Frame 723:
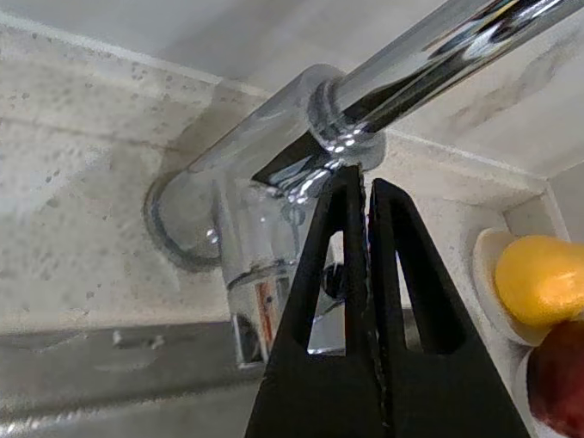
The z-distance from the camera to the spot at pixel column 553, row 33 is 29.7cm.
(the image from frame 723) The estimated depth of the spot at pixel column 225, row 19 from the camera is 23.9cm.
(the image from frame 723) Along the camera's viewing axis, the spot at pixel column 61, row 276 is 22.9cm out.
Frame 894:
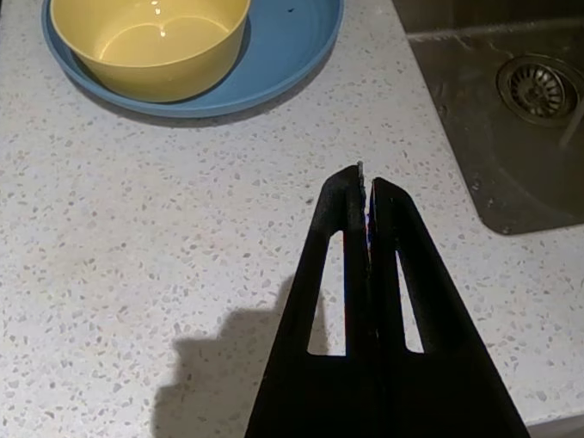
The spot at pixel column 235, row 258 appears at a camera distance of 30.1cm.
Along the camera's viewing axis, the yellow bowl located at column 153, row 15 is 37.9cm out.
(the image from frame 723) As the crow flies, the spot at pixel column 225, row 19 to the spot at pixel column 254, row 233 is 9.3cm.
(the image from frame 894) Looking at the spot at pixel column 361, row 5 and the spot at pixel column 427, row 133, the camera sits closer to the spot at pixel column 427, row 133.
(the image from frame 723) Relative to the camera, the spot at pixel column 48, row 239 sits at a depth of 23.2cm.
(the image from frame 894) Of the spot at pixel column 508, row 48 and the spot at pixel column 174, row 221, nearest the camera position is the spot at pixel column 174, row 221.
